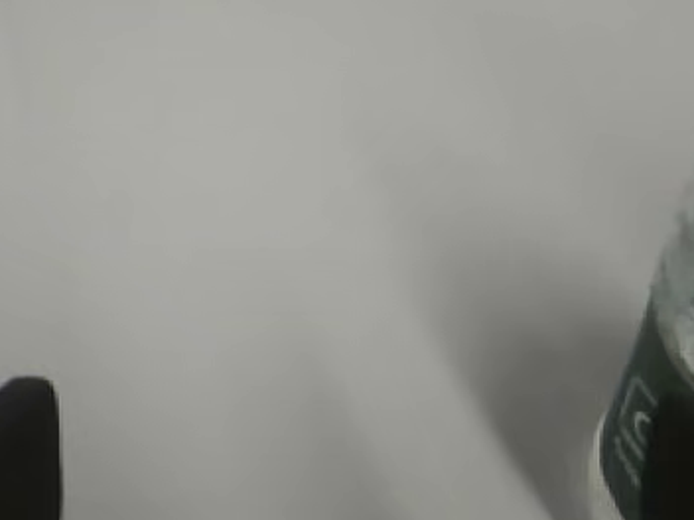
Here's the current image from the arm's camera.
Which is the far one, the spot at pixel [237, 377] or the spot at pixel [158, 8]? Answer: the spot at pixel [158, 8]
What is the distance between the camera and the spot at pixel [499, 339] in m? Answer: 0.282 m
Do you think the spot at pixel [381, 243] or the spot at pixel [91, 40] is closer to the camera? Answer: the spot at pixel [381, 243]
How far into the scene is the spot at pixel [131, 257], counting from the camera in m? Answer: 0.304 m
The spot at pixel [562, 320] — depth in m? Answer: 0.287 m
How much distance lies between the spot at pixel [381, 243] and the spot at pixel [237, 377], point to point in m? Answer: 0.066 m
